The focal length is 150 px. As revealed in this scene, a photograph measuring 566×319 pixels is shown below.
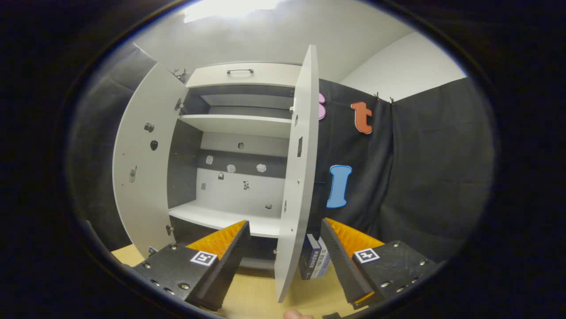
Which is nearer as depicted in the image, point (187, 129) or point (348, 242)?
point (348, 242)

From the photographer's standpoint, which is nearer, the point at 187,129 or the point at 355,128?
the point at 187,129

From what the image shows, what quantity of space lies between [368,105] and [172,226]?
54.97 inches

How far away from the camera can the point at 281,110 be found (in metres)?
0.648

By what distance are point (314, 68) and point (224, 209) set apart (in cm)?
71.9

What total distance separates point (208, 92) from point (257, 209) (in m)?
0.646

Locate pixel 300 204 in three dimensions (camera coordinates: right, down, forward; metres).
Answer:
(0.028, 0.071, 0.201)

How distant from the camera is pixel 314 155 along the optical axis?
0.203 m

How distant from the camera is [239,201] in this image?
63.2 cm

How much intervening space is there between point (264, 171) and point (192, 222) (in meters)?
0.406

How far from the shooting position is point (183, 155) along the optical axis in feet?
1.616

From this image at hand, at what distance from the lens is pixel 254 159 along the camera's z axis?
0.640 m

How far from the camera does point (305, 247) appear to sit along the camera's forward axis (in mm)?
552

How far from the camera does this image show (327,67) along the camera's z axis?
1.550m

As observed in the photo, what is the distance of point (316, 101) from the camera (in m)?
0.209

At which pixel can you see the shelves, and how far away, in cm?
[226, 216], 53.9 cm

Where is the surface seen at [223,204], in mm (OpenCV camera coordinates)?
(-290, 238, 627)

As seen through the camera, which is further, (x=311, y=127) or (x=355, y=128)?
(x=355, y=128)
